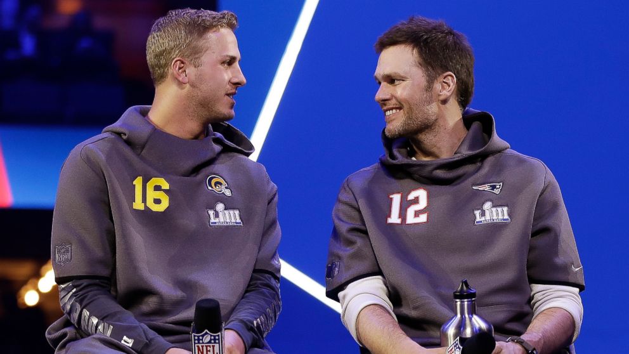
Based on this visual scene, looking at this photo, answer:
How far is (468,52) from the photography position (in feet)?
19.5

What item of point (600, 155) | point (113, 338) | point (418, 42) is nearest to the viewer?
point (113, 338)

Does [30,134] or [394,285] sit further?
[30,134]

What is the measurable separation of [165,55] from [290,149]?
58.4 inches

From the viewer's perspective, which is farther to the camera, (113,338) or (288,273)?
(288,273)

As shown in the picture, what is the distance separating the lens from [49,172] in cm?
740

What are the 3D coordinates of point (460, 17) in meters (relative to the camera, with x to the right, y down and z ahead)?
(0.63, -0.68, 7.26)

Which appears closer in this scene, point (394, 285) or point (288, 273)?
point (394, 285)

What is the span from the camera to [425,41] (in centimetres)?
578

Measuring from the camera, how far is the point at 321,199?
7.23 meters

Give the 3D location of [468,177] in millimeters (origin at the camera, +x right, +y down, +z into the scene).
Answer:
(496, 3, 5473)

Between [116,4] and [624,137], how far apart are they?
2236mm

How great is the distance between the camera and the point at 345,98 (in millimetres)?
7297

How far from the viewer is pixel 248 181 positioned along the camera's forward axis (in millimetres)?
5797

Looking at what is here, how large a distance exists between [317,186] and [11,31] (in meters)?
1.48

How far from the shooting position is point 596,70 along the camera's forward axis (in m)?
7.13

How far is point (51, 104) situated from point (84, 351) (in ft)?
8.91

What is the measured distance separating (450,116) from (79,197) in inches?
54.1

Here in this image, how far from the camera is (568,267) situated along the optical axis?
5.22 meters

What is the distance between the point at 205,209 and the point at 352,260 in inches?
20.0

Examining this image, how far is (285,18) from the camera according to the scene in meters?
7.38

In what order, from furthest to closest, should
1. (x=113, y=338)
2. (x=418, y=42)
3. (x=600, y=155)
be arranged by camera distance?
(x=600, y=155) > (x=418, y=42) > (x=113, y=338)

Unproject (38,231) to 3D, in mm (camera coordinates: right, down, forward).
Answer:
(-1192, 237, 7344)
